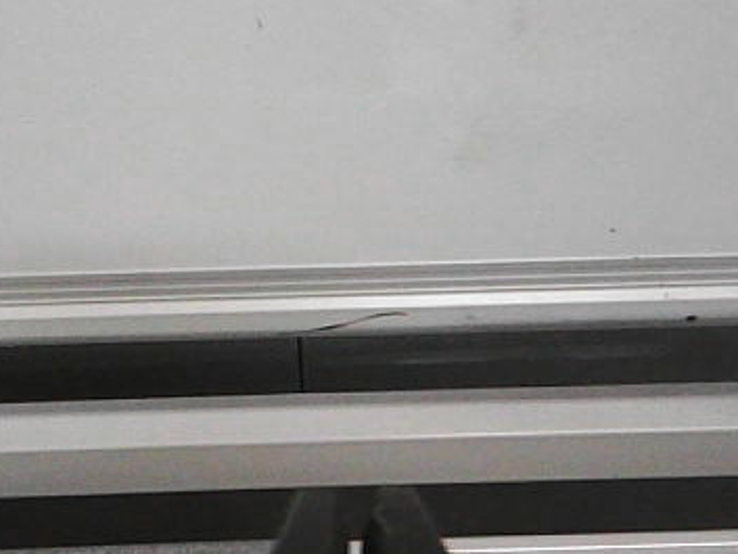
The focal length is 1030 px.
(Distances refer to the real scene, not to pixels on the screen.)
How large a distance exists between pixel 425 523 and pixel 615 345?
0.184 m

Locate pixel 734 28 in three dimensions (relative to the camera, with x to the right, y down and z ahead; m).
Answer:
(0.078, -0.053, 0.221)

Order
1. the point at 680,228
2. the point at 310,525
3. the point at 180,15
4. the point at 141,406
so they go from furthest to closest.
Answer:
the point at 141,406 → the point at 680,228 → the point at 180,15 → the point at 310,525

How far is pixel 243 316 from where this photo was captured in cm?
25.8

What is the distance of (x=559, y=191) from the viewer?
24.4 centimetres

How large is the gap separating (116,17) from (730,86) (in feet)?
0.439

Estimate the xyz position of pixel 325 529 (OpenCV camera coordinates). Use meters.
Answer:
(-0.004, 0.024, 0.100)

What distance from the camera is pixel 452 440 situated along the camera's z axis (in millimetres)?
288

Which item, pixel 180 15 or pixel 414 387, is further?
pixel 414 387

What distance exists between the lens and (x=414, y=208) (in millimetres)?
245

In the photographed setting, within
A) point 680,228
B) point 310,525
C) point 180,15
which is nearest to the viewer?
point 310,525

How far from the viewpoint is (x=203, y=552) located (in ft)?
1.042

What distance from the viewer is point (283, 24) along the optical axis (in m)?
0.216

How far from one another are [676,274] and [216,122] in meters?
0.120

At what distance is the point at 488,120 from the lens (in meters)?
0.232

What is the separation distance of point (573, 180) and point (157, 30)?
0.329 ft

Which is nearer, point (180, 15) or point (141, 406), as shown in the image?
point (180, 15)

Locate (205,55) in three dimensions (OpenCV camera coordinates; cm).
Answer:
(-3.5, -4.7, 22.0)

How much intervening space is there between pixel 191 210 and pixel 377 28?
62mm

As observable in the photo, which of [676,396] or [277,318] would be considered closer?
[277,318]

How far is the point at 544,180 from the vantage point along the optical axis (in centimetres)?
24.2

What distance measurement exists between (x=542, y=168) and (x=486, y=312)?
0.042 metres

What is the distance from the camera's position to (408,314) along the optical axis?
261 mm
